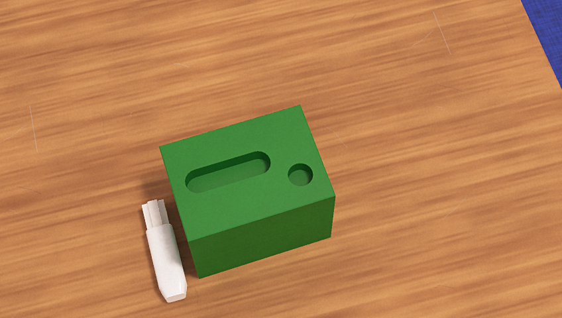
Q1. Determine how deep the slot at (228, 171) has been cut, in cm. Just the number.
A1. 0.9

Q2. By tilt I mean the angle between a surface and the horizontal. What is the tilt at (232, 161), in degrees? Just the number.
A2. 89

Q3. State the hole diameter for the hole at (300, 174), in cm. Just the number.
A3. 1.2

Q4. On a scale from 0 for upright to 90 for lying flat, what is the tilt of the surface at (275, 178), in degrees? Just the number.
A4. 90

